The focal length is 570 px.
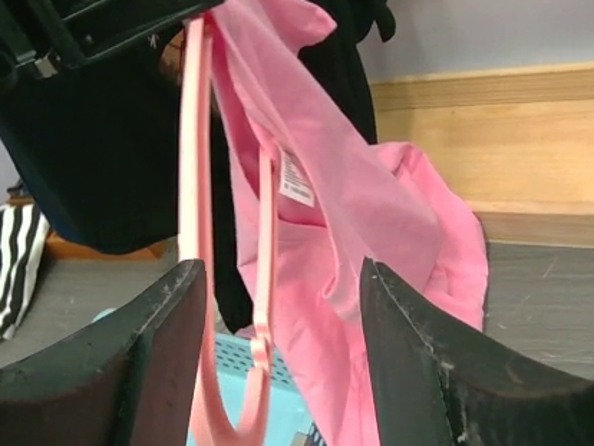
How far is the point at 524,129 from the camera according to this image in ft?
2.261

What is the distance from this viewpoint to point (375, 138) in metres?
0.641

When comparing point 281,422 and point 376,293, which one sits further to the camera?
point 281,422

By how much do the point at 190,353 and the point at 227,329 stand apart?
48.3cm

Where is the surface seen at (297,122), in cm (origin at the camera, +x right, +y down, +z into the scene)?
(0.0, -6.4, 35.5)

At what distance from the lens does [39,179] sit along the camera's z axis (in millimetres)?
469

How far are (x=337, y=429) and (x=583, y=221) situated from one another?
0.304m

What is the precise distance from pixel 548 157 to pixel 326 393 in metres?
0.392

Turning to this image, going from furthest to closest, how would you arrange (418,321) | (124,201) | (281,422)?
(281,422) > (124,201) > (418,321)

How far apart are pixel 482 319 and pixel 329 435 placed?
201 mm

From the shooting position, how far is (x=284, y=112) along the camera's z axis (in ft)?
1.148

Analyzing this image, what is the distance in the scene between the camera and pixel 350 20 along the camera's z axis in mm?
601

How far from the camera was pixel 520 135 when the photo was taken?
0.687 meters

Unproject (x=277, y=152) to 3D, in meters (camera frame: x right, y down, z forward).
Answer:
(-0.012, -0.044, 0.348)

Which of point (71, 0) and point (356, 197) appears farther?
point (356, 197)

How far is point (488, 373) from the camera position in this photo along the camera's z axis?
0.243 ft

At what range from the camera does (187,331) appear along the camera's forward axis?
0.124 m
